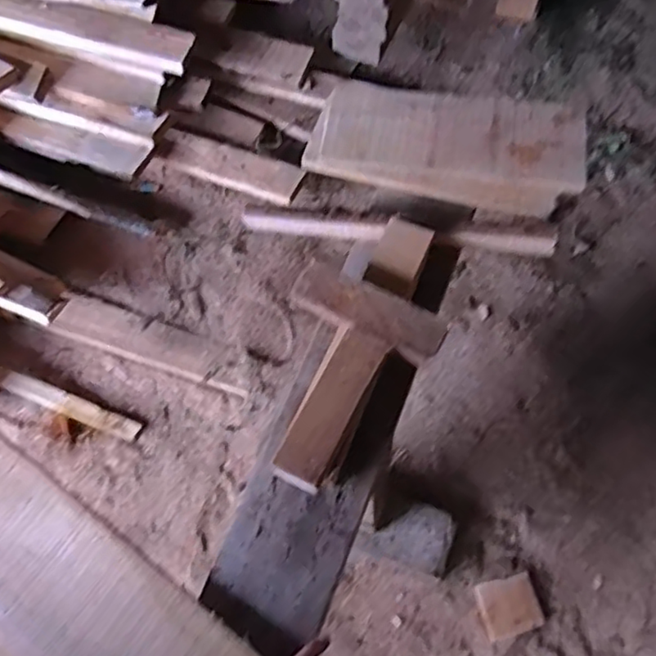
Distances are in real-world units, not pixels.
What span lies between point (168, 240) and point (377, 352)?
1117mm

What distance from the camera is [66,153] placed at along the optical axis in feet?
4.908

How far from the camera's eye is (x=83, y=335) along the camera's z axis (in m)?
1.442

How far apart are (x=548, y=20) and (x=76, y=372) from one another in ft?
5.006

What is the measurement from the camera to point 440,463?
129.5cm

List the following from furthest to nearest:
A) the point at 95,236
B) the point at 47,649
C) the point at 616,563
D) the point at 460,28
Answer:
the point at 460,28
the point at 95,236
the point at 616,563
the point at 47,649

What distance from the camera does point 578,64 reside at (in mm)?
1681

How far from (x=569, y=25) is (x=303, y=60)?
2.441 feet

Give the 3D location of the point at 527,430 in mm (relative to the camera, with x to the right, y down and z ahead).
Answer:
(408, 209, 1290)

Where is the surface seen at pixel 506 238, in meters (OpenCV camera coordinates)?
(0.178, -0.089, 0.630)

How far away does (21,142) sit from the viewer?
1.500 m

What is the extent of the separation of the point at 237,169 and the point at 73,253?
0.449 meters

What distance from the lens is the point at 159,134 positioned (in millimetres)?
1474

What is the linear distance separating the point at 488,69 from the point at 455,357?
85.4 cm

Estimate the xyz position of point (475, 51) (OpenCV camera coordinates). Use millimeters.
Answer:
(402, -751, 1722)

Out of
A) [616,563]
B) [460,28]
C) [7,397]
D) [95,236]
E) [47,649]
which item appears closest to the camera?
[47,649]

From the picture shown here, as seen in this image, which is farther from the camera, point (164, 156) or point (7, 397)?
point (164, 156)

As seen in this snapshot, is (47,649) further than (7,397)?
No

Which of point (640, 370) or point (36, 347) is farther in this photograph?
point (36, 347)

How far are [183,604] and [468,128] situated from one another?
1.781 ft

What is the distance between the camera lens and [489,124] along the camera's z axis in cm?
67.6

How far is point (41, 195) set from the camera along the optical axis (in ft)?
5.000

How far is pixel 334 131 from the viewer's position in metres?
0.696
